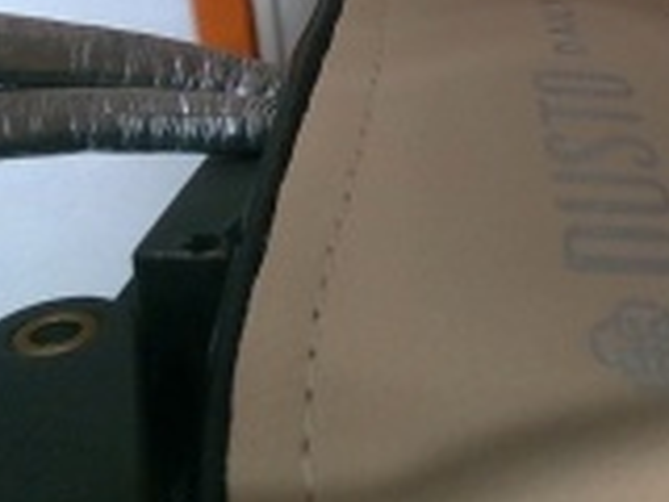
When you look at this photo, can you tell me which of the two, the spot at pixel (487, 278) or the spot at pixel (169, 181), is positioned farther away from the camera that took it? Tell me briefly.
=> Probably the spot at pixel (169, 181).
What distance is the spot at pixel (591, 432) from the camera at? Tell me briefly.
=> Depth: 55 millimetres.
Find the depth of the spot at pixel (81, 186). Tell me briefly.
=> Around 163 millimetres.
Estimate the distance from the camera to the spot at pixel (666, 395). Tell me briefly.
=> The camera is 56 millimetres from the spot at pixel (666, 395).
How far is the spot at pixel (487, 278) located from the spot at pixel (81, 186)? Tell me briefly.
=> About 113 millimetres apart.
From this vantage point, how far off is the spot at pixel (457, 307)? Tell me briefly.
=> Looks like 63 millimetres.
